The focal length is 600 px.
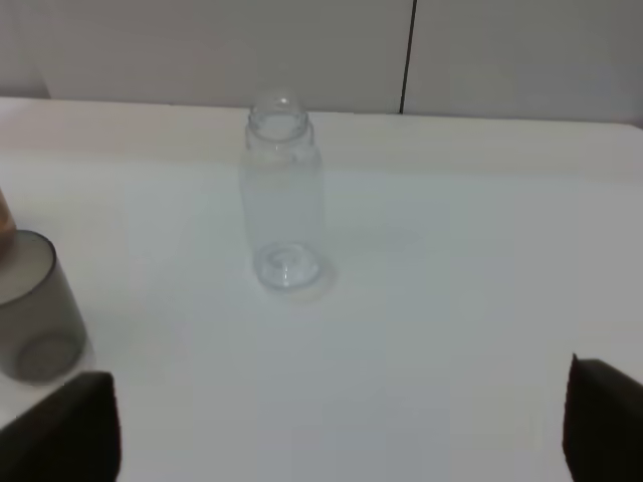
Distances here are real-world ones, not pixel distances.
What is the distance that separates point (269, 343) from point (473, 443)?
15.3 cm

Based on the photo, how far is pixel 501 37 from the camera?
2.007 ft

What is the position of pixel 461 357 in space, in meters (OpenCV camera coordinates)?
(0.101, 0.080, 0.430)

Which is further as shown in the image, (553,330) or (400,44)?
(400,44)

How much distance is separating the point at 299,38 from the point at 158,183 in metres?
0.212

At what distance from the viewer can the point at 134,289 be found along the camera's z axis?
1.571ft

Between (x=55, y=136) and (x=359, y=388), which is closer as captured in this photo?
(x=359, y=388)

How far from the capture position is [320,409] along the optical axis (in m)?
0.401

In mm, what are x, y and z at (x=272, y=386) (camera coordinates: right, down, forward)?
(-32, 97, 414)

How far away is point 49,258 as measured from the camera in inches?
13.84

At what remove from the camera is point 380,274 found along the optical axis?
0.487m

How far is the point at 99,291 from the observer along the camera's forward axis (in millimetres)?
478

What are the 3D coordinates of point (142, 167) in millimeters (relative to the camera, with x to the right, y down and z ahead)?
(-171, -75, 586)

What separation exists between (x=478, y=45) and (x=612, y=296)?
0.954 feet

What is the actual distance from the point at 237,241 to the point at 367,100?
25.3 cm

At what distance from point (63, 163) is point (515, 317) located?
1.441 feet

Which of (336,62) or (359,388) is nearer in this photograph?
(359,388)

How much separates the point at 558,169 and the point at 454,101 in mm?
140

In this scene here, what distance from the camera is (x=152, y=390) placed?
1.356 ft

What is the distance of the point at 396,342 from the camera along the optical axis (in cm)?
44.0

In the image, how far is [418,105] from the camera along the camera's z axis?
0.670 m
